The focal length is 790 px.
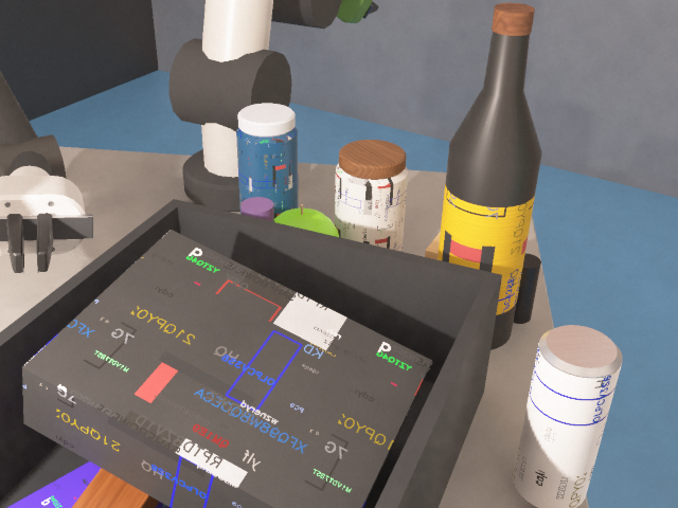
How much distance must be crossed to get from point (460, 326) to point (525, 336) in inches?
5.21

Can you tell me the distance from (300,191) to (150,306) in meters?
0.474

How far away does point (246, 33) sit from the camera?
2.849 feet

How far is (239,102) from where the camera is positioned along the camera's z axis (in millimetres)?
866

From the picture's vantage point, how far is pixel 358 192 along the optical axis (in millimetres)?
785

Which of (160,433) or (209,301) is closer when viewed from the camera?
(160,433)

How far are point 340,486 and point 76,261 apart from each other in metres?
0.482

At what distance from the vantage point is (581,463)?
0.538 m

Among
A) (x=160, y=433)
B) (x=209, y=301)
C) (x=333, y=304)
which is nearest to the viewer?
(x=160, y=433)

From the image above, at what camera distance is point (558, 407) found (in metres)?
0.515

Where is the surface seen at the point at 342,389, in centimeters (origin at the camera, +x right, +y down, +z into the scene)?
(0.2, 9.1, 52.3)

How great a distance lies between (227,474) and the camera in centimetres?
45.5

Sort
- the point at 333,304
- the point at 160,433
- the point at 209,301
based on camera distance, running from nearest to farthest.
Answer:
the point at 160,433
the point at 209,301
the point at 333,304

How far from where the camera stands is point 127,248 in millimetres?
639

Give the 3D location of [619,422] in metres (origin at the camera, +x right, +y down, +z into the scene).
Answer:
(0.684, 0.413, 1.931)

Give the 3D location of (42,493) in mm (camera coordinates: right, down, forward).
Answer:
(-198, 160, 521)

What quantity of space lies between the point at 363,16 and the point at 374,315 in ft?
2.028

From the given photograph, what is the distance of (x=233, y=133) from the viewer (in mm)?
910

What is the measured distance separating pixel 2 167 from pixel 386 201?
39.0 cm

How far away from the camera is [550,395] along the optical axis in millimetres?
516

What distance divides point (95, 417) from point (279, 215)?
1.208ft
